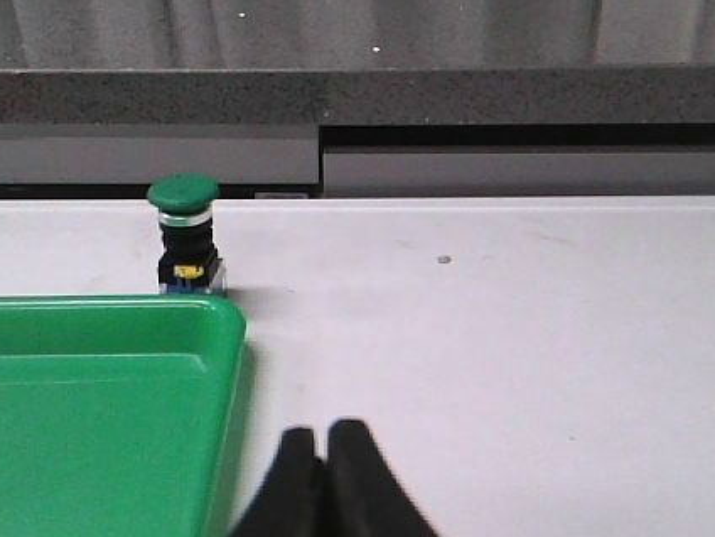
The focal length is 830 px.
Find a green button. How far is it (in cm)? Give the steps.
Pixel: (182, 195)
Edges: (149, 199), (218, 189)
Size in pixels = √((218 - 149)² + (199 - 189)²) = 70 px
Physical size ≈ 3.6 cm
Distance from the camera = focal length · physical size / size in pixels = 830 · 3.6 / 70 = 42.7 cm
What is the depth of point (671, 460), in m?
0.367
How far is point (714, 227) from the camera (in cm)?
55.3
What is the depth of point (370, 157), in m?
0.601
